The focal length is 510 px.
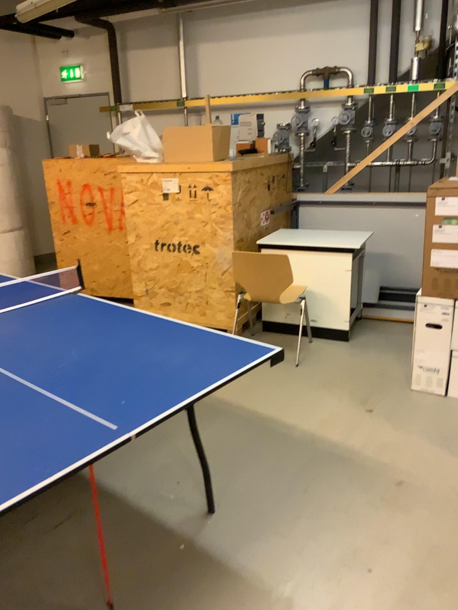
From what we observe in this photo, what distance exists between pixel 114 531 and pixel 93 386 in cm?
75

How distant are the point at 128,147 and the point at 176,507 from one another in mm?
2740

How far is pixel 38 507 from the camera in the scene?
2.23 meters

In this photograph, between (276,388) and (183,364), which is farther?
(276,388)

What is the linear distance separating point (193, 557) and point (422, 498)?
102cm

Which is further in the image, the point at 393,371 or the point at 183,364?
the point at 393,371

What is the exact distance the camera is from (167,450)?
2.63 metres

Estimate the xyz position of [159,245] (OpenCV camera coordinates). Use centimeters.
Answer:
(-55, -43, 411)

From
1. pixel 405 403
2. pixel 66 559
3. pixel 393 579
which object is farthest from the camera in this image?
pixel 405 403

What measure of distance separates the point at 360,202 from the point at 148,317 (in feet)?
10.2

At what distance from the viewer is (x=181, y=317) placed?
4.22 m

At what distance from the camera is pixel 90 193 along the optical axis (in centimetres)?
483

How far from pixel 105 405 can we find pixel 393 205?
12.7ft

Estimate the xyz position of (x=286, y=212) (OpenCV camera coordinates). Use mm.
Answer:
(538, -797, 4672)

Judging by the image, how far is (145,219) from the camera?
410 centimetres

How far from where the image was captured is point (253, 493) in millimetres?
2291

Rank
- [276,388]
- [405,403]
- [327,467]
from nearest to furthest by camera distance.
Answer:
[327,467], [405,403], [276,388]

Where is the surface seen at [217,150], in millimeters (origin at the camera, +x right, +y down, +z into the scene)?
(-88, -1190, 4062)

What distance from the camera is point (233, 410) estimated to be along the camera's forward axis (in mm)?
3010

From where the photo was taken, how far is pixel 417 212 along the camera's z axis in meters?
4.62

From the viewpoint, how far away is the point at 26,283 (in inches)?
113

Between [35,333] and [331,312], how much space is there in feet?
7.66

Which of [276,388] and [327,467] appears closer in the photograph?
[327,467]
